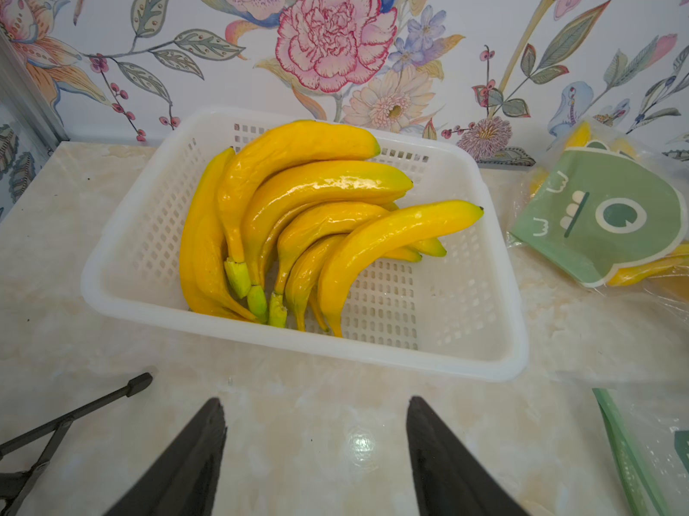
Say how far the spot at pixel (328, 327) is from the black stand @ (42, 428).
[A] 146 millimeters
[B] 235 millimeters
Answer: [B]
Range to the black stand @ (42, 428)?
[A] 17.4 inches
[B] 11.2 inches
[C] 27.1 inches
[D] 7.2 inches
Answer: [D]
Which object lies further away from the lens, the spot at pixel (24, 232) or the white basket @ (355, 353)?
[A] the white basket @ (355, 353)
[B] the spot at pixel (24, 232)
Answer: [B]
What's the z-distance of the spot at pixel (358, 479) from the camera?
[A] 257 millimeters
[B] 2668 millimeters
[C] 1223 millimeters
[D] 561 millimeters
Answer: [A]
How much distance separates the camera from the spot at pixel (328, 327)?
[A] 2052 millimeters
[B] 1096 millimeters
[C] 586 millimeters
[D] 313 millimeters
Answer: [D]
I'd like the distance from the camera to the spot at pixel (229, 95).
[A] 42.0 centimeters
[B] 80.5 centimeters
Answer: [A]
